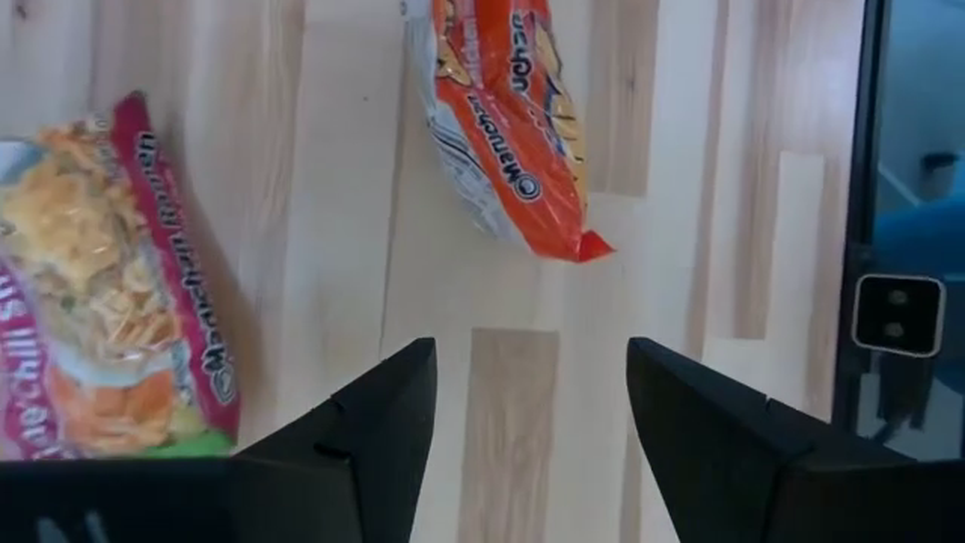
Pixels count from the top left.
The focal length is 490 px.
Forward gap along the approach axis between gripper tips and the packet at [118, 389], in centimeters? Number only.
4.6
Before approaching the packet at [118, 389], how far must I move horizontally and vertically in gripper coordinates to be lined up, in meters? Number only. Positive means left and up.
[0.137, -0.038]
